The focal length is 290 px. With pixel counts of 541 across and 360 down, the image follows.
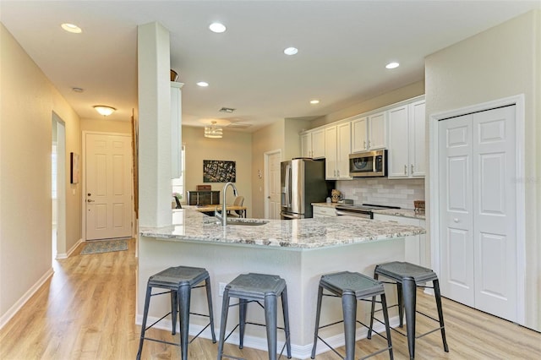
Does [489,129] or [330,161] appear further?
[330,161]

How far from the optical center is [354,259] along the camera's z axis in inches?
89.4

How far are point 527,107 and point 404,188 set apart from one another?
1.99m

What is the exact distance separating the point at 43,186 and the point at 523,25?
16.7 ft

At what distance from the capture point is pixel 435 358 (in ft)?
6.61

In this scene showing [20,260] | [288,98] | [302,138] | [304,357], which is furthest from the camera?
[302,138]

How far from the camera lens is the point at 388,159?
13.6 ft

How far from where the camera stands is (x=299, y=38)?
2729mm

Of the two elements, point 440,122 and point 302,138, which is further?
point 302,138

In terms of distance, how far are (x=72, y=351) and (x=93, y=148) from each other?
4.94 meters

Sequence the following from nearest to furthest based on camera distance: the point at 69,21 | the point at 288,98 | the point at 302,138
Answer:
the point at 69,21
the point at 288,98
the point at 302,138

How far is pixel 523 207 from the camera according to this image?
241cm

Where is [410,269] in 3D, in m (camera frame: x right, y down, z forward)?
(1.02, 0.65, 2.15)

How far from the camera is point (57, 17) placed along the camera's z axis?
2336 millimetres

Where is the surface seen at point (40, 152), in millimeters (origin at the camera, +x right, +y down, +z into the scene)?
(-2667, -319, 3414)

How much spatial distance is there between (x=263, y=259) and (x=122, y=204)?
5.24m

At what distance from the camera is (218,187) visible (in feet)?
24.4

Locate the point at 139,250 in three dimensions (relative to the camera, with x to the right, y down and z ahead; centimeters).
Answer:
(-112, 60, 250)

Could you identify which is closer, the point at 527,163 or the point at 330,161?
the point at 527,163

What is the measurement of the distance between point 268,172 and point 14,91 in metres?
4.90

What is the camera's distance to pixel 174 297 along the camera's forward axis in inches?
90.6

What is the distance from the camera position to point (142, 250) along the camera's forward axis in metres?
2.47

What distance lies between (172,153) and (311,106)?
126 inches
